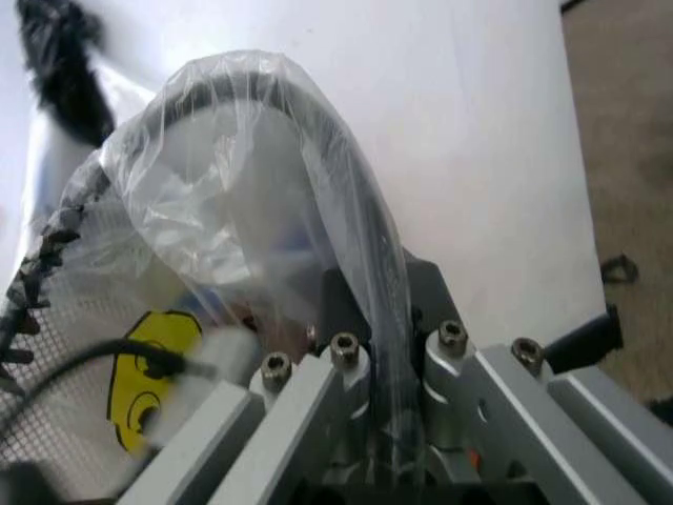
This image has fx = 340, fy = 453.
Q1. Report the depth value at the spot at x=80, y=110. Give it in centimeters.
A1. about 35.3 cm

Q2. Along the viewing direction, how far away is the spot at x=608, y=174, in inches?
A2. about 32.3 in

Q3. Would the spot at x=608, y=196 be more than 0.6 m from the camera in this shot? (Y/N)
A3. Y

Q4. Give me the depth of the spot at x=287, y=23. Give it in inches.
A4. about 14.6 in

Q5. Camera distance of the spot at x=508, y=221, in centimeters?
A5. about 44.6 cm

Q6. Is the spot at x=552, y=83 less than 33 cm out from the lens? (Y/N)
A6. N

